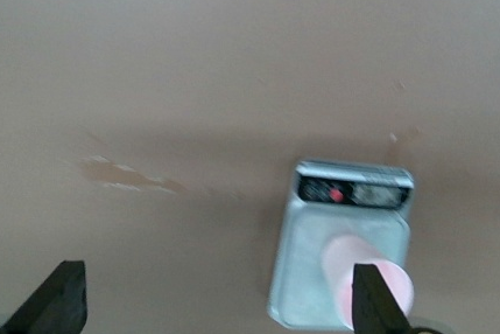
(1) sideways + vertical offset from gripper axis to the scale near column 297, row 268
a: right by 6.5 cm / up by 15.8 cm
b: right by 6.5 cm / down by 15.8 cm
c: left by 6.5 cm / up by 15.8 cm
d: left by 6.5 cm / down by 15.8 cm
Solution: b: right by 6.5 cm / down by 15.8 cm
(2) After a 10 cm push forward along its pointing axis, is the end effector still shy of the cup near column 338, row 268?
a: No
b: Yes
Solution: b: Yes
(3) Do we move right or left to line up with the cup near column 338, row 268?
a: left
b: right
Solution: b: right
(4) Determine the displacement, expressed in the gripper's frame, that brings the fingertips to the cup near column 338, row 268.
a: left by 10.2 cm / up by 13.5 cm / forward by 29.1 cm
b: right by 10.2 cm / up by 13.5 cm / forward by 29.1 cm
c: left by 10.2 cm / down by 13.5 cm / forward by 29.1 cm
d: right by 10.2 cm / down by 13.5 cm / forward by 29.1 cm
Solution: d: right by 10.2 cm / down by 13.5 cm / forward by 29.1 cm
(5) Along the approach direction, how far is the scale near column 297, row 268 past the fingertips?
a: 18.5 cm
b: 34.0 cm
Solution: b: 34.0 cm
